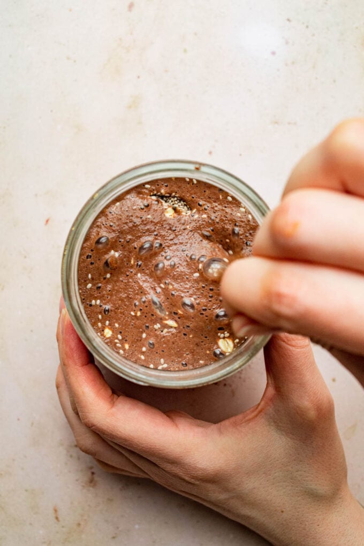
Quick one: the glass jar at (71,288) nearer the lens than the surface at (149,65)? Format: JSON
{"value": true}
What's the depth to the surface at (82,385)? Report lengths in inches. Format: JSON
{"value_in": 13.3}
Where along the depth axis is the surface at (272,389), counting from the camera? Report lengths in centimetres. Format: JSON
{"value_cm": 33.5}
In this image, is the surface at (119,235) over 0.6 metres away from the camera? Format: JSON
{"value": false}
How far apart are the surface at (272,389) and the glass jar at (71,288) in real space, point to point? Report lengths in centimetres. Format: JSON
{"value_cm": 10.6}
